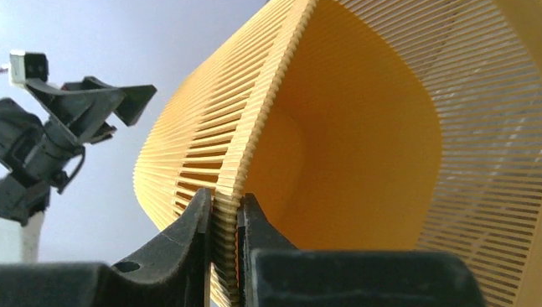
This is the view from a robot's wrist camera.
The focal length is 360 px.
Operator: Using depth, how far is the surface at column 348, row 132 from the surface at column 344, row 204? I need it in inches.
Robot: 2.1 in
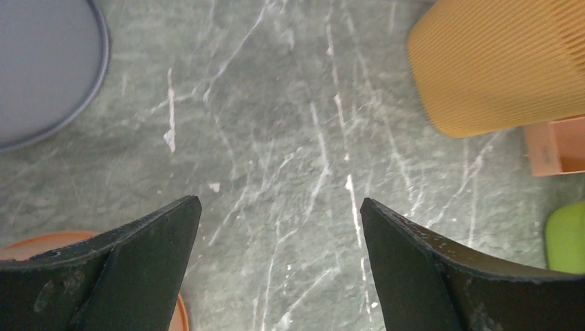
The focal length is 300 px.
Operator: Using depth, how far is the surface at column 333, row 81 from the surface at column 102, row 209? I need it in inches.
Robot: 13.1 in
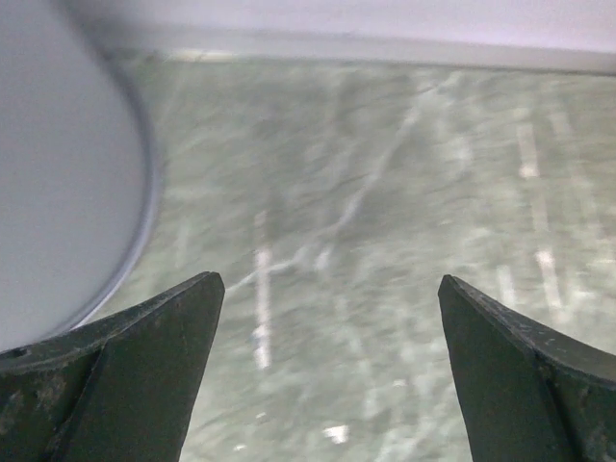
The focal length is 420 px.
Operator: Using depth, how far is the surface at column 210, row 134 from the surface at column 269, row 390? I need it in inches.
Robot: 7.1 in
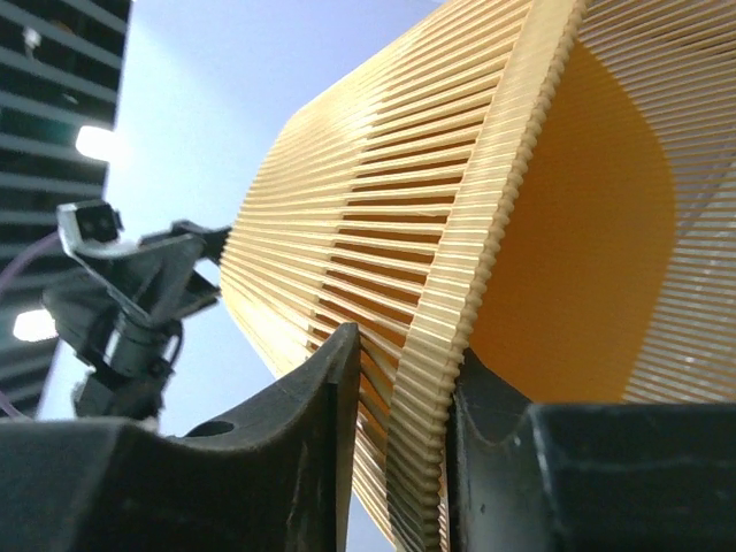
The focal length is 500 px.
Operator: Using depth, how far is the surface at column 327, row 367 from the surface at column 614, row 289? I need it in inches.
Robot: 7.7 in
